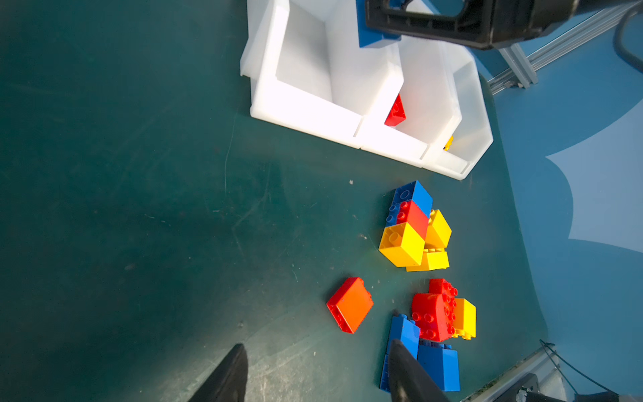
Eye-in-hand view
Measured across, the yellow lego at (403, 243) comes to 1.9 inches.
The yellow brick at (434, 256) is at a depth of 10.7 inches.
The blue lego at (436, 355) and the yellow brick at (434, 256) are 4.0 inches apart.
